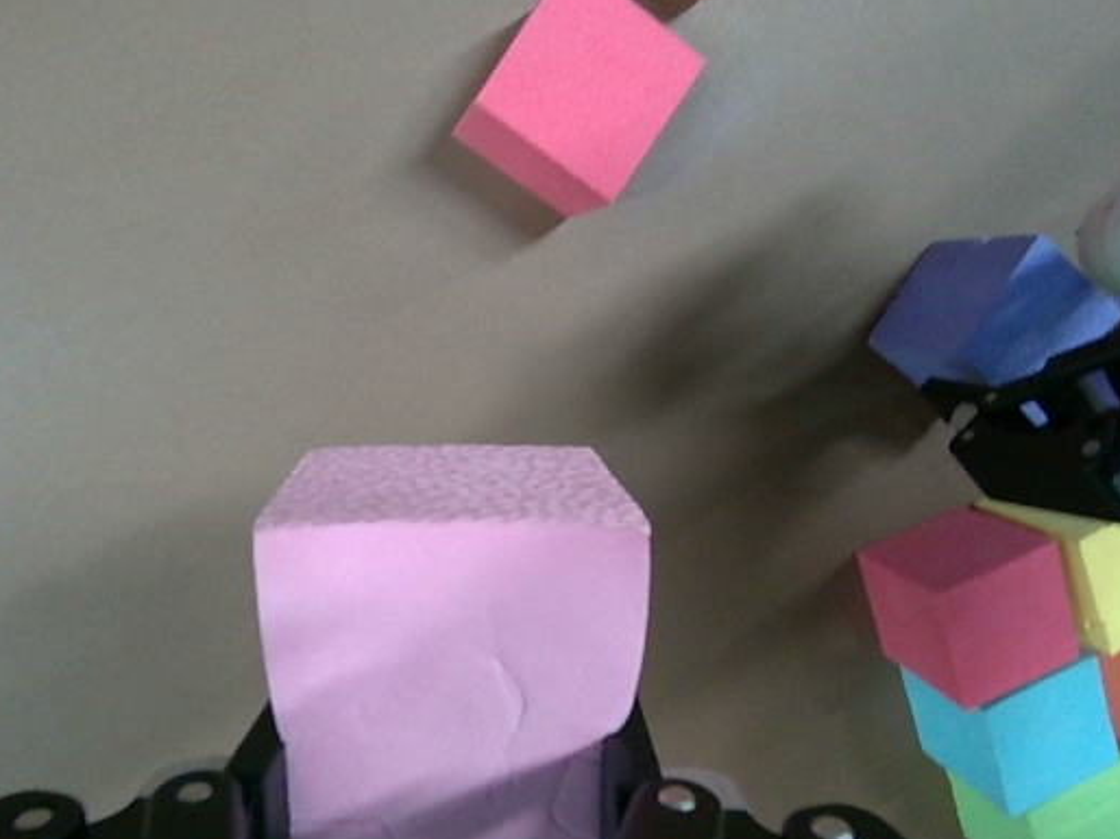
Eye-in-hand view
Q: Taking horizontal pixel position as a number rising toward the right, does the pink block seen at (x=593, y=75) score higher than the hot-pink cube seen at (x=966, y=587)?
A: no
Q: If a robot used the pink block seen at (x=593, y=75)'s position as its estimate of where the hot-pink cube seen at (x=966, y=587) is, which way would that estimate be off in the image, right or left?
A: left
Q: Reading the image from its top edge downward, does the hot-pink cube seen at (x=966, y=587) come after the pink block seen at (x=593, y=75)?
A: yes
